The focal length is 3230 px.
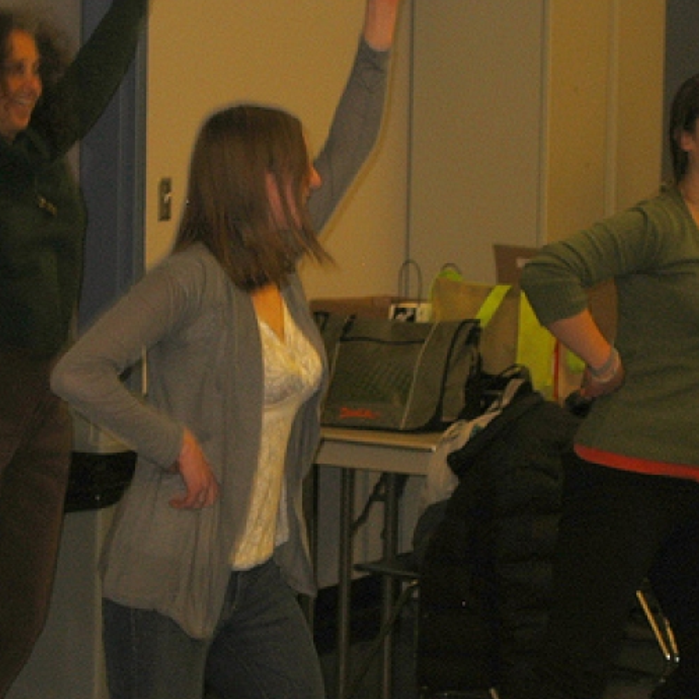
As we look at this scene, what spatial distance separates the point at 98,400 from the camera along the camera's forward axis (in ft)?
14.1

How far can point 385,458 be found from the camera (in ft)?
26.1

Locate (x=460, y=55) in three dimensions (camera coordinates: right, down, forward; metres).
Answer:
(0.36, -0.97, 10.62)

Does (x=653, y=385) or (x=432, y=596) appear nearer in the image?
(x=653, y=385)

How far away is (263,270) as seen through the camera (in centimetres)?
451

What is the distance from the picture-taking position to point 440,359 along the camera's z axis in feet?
27.3

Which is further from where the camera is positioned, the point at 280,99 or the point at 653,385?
the point at 280,99

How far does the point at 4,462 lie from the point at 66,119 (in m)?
0.77

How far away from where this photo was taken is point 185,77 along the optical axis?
9.09 m

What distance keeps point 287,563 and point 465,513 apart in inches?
87.0

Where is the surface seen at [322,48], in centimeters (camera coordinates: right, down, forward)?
(-9, -95, 1016)

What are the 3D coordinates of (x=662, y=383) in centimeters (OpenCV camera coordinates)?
(54, 6, 561)

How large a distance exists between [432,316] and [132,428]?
4887 millimetres

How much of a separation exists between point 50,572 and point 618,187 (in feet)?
16.8

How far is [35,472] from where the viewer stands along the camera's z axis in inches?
238

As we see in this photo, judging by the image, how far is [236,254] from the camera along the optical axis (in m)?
4.51

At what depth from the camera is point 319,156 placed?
17.1ft

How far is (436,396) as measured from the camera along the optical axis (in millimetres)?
8203

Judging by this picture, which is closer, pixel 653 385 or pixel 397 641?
pixel 653 385

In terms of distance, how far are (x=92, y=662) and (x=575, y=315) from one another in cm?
263

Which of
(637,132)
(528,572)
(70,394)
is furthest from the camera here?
(637,132)

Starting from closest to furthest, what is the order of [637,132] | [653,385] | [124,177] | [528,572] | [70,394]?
[70,394], [653,385], [528,572], [124,177], [637,132]

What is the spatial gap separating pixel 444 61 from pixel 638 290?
5072 mm
